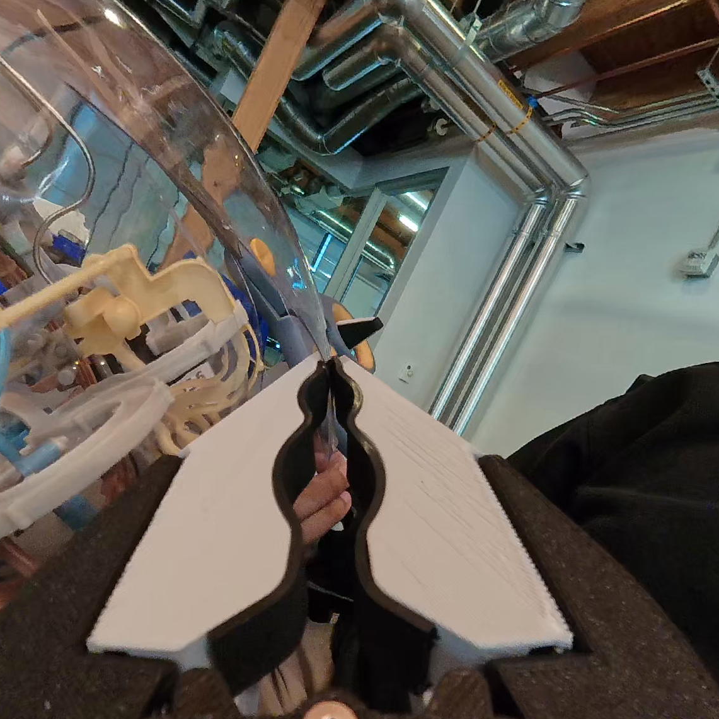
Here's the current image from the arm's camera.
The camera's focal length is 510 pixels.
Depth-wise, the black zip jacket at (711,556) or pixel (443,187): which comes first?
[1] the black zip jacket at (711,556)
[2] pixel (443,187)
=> 1
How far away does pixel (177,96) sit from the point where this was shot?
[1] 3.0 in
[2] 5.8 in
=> 2
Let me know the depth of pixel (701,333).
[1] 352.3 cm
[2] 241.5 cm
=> 2
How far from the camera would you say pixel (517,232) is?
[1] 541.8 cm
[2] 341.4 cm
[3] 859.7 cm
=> 2
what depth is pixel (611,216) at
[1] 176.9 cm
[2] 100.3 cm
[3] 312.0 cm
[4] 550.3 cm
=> 3
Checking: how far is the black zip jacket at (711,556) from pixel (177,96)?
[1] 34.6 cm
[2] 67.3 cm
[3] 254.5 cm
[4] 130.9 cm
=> 1
